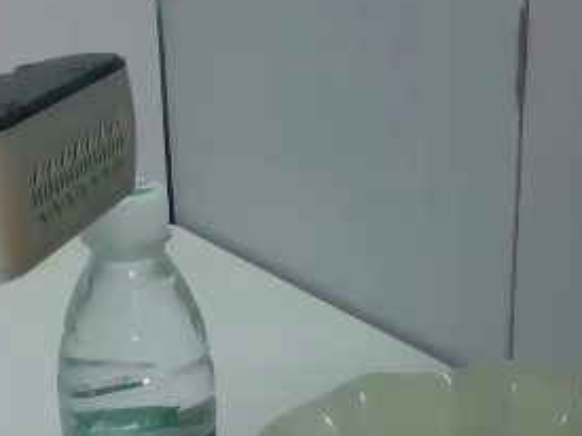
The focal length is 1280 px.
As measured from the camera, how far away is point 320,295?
867 millimetres

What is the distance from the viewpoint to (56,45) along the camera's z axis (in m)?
0.954

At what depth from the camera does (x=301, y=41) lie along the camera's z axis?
830 millimetres

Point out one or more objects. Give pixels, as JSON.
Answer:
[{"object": "clear bottle", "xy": [138, 420]}]

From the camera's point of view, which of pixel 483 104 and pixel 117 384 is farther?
pixel 483 104

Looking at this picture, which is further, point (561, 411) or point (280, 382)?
point (280, 382)

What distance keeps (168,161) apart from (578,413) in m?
0.520

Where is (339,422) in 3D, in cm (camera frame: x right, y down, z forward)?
(2.2, 9.2, 57.2)

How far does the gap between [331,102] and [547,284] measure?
0.689 ft

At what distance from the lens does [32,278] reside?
91.2 cm

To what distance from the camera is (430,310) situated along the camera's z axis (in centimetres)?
76.2

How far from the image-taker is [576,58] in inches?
24.56

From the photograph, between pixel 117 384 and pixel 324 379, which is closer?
pixel 117 384

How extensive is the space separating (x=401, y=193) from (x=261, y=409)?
6.30 inches

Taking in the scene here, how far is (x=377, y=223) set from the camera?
795mm

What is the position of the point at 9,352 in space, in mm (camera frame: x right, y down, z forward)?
(-172, 82, 781)

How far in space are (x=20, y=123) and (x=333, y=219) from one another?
0.496 metres

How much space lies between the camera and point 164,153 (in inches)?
40.31
